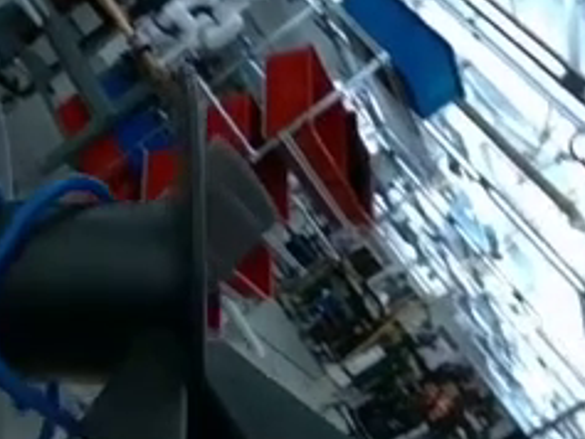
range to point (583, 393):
4.74m
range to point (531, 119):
4.71m
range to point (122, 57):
3.72m
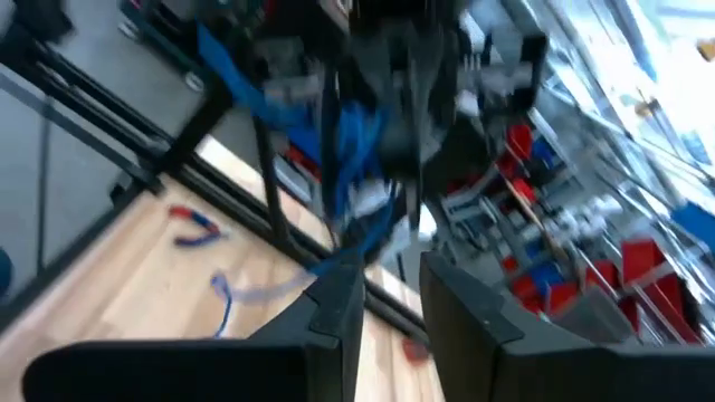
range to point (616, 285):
2.66m
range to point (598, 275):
2.72m
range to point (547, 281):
3.23m
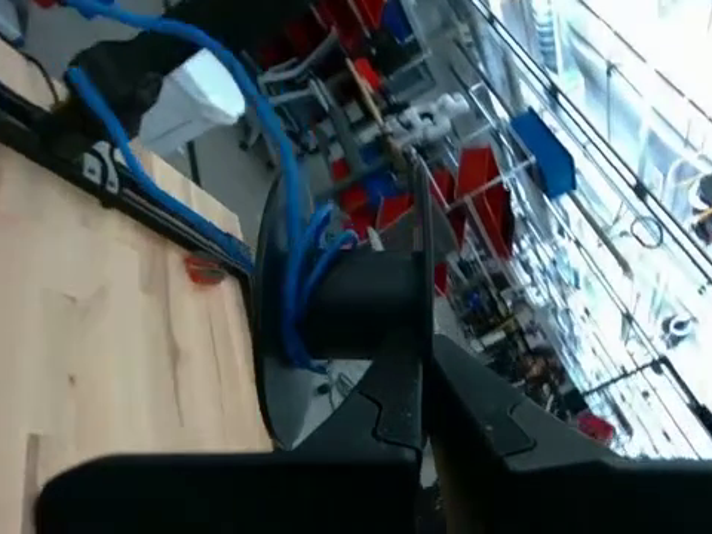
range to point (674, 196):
3.84m
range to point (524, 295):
4.67m
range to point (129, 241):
0.65m
